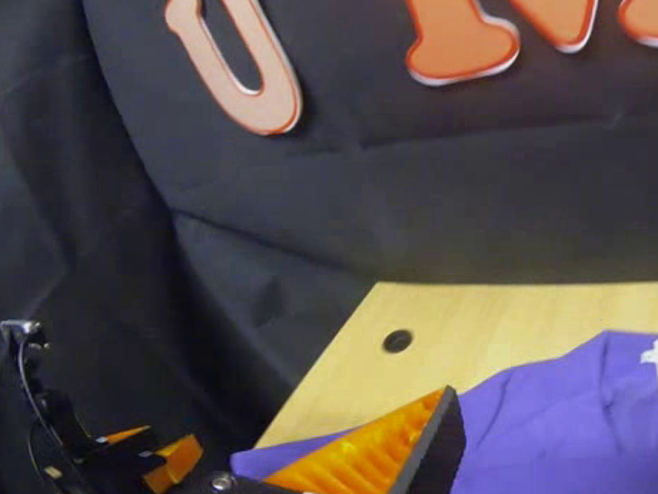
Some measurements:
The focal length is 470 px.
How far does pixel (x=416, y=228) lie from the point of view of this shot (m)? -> 0.626
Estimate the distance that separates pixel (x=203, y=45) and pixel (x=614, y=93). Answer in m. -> 0.551
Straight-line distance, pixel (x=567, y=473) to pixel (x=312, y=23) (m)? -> 0.582
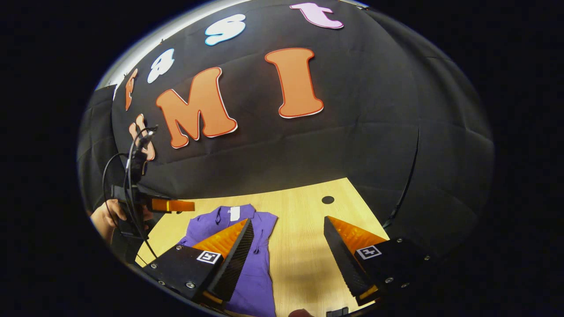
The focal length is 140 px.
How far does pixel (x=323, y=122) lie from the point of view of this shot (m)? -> 0.480
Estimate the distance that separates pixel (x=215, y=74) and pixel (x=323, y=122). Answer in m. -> 0.432
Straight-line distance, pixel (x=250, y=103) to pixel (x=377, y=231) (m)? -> 0.634
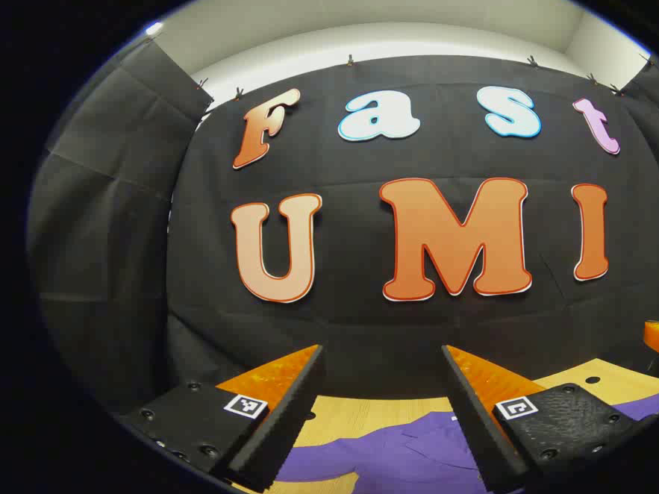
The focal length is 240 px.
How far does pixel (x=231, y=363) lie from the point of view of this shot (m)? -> 0.750
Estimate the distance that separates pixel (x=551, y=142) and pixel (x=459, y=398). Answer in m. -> 0.767
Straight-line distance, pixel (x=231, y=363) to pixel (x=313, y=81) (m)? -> 1.219
